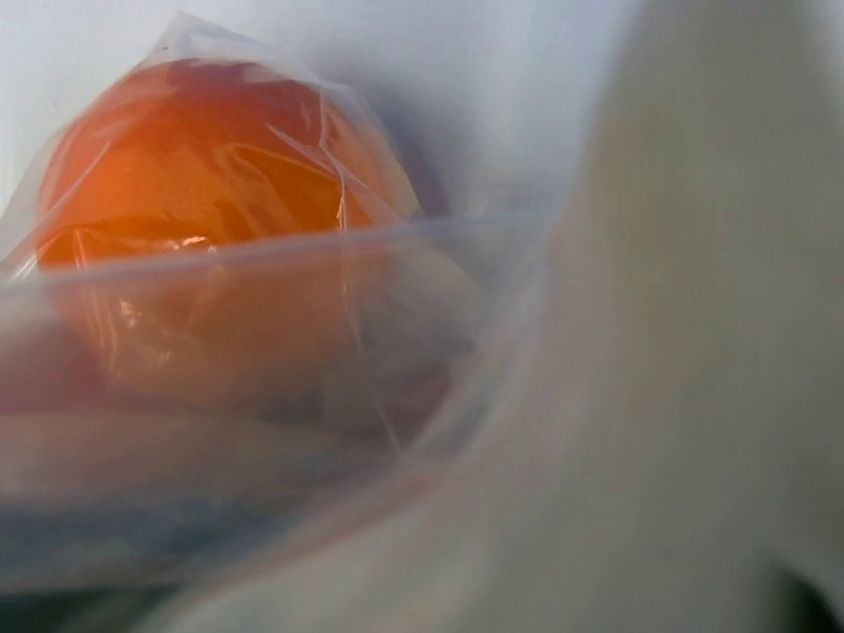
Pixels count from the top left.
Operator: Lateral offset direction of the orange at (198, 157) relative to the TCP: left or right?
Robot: Left.
